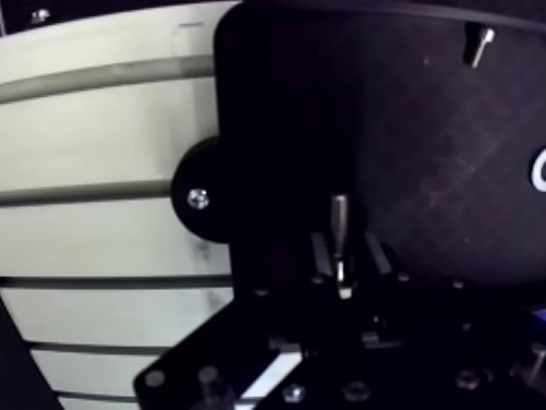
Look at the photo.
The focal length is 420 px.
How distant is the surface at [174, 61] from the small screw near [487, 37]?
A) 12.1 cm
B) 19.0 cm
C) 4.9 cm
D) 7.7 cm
A)
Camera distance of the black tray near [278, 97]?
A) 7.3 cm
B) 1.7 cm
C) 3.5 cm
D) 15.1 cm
D)
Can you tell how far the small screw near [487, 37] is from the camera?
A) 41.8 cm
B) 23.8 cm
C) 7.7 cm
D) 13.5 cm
D)
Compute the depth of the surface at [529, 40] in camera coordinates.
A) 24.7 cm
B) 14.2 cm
B)
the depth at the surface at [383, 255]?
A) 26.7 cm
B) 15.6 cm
B)
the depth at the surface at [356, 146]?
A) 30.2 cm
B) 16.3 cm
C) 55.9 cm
B)
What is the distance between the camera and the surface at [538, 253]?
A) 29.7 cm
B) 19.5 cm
B)
